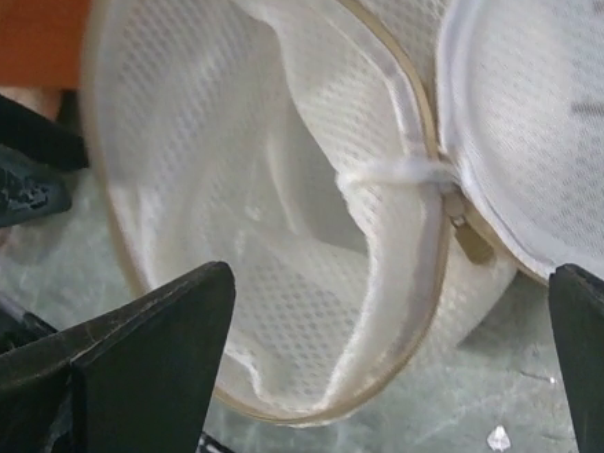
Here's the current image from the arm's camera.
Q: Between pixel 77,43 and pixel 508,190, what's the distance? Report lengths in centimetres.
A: about 30.2 cm
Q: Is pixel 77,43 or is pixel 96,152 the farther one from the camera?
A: pixel 77,43
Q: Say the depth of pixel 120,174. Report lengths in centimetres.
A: about 25.3 cm
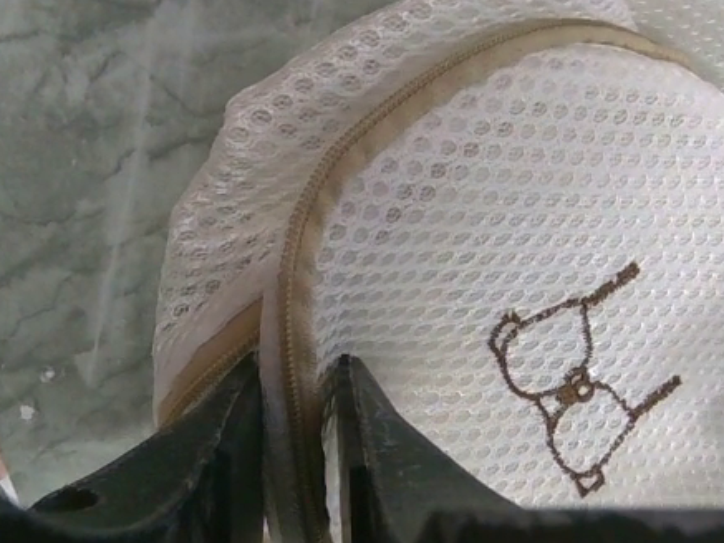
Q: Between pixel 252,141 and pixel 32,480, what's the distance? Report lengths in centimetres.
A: about 8.6 cm
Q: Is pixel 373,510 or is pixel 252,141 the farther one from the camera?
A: pixel 252,141
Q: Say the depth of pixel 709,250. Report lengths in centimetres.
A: about 16.9 cm
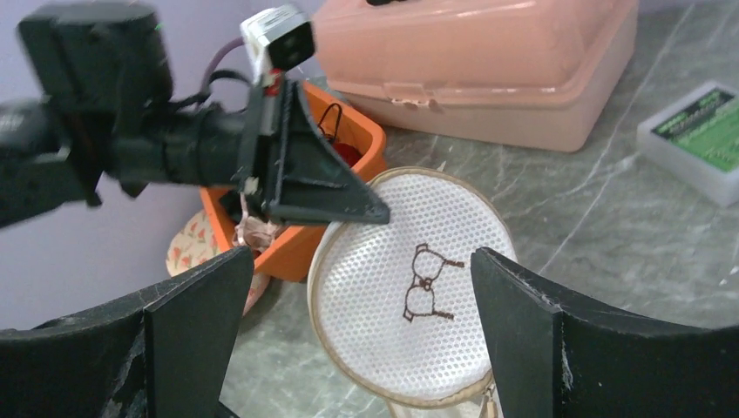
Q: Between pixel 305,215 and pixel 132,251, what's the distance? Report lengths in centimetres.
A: about 63.9 cm
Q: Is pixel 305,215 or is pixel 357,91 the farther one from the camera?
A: pixel 357,91
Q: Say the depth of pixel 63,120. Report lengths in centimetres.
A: about 23.3 cm
